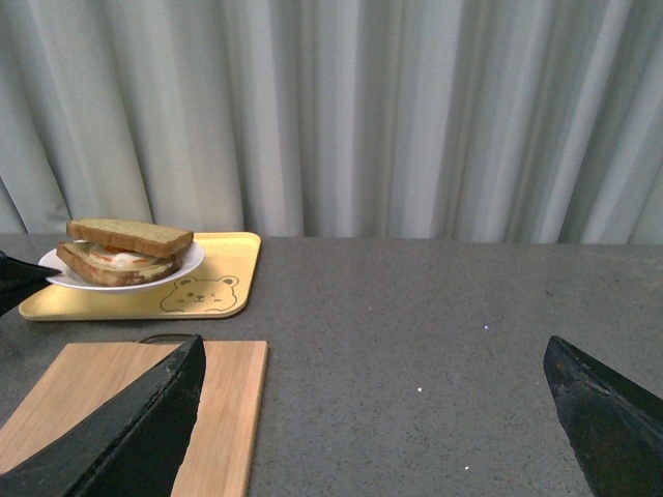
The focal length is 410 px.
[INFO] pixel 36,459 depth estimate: 6.3 cm.
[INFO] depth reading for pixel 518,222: 76.9 cm.
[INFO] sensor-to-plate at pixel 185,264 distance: 55.9 cm.
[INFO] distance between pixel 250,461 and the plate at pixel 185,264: 28.8 cm.
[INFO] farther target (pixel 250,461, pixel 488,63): Pixel 488,63.
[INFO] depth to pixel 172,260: 54.8 cm.
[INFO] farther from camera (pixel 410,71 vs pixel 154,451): Pixel 410,71.
